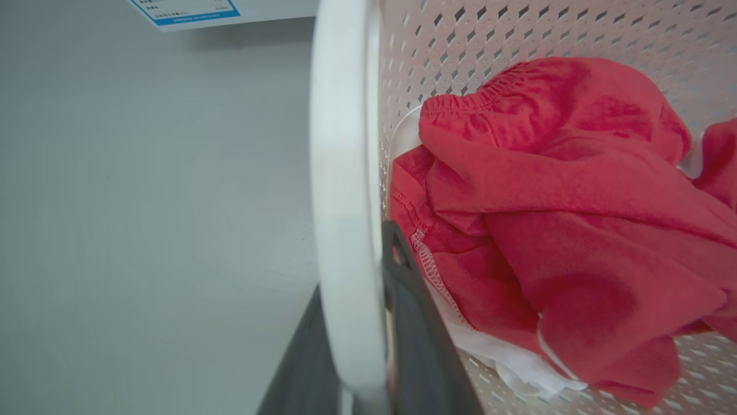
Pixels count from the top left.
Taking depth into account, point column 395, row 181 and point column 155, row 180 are 220mm apart.
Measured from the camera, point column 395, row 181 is 165mm away.
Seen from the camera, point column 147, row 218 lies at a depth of 240mm.
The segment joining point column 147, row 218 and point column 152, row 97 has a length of 112mm.
